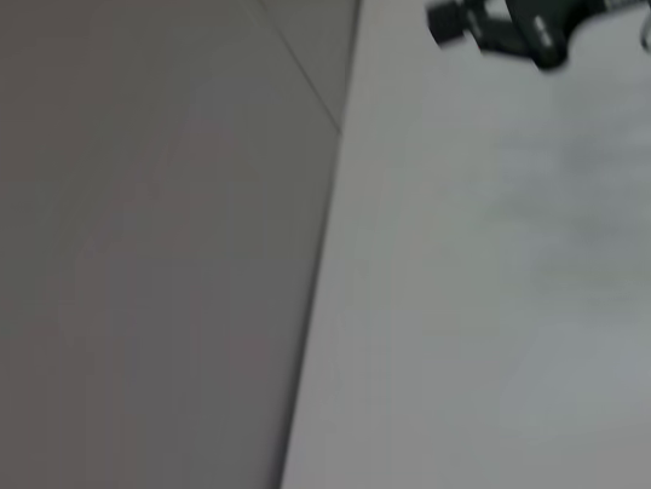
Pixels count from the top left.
Query: Give me the range from the camera to pixel (291, 347). (Unit: metres) Digits only.
Result: 0.566
Query: Work out how far pixel (45, 391) is from the camera's viewpoint. (Unit: metres) Digits only.
Result: 0.373
Query: Estimate the distance between the camera and pixel (466, 358). (Unit: metres) Digits only.
Result: 0.478
Query: What's the camera depth reading for pixel (165, 137) in metres? Digits only.
Result: 0.485
Query: From pixel (258, 456), how far is pixel (466, 358) in metres? Digits only.
Result: 0.158
Query: Please report the distance between the lens and pixel (213, 459). (Unit: metres) Digits only.
Result: 0.477
